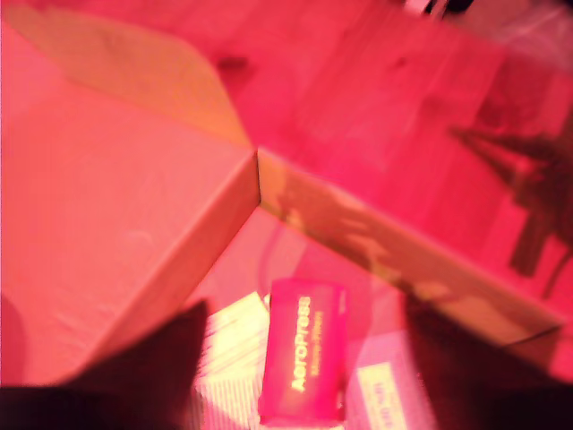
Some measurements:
Operator: Distance between point (175, 95) and point (555, 160) please
Give it in inches. Answer in JSON.
Robot: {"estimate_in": 12}
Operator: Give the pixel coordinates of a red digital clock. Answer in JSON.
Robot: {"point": null}
Operator: Which one's nearer, point (358, 14) or point (487, 127)? Answer in JSON.
Robot: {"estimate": "point (487, 127)"}
Operator: At which pixel can you see any box, and how far away, in inches? Answer in JSON.
Robot: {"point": [260, 175], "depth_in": 11}
